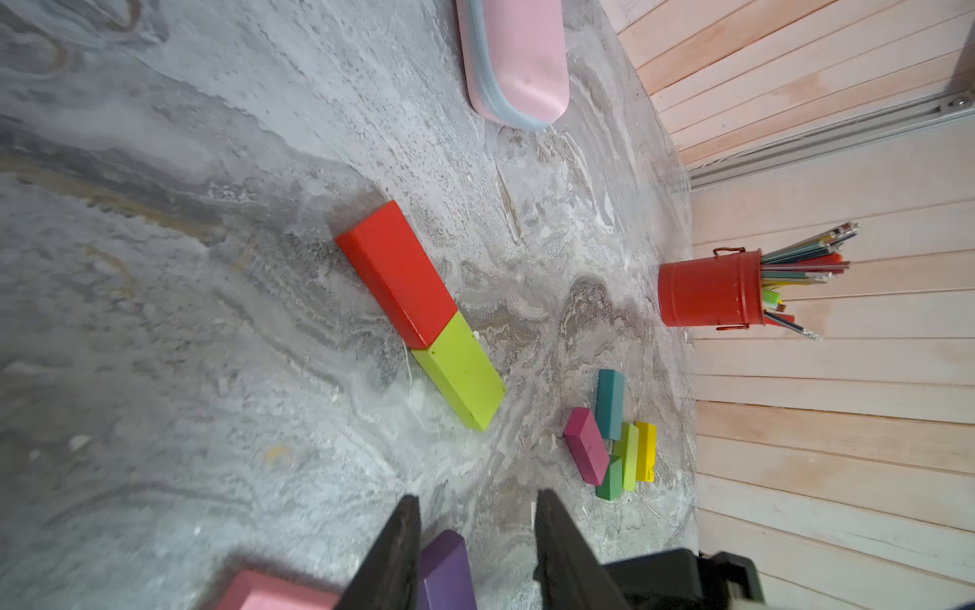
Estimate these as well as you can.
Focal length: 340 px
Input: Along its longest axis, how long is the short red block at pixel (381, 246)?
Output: Approx. 2.3 inches.
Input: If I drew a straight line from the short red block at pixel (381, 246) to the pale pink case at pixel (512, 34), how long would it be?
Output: Approx. 5.4 inches.
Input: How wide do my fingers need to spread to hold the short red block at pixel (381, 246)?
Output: Approx. 1.2 inches.
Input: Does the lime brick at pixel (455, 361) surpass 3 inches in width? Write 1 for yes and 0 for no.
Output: 0
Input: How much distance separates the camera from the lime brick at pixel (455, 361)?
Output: Approx. 6.9 inches.
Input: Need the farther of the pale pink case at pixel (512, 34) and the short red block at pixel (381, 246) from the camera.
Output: The pale pink case.
